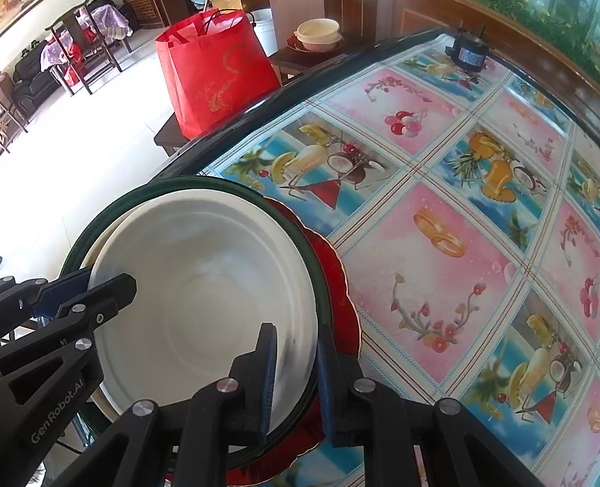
camera range to the desk at (457, 243) (inches): 8.3
far object the spot at (124, 428) vs the red plate at (338, 279): red plate at (338, 279)
the spot at (434, 155) depth value (inches): 9.9
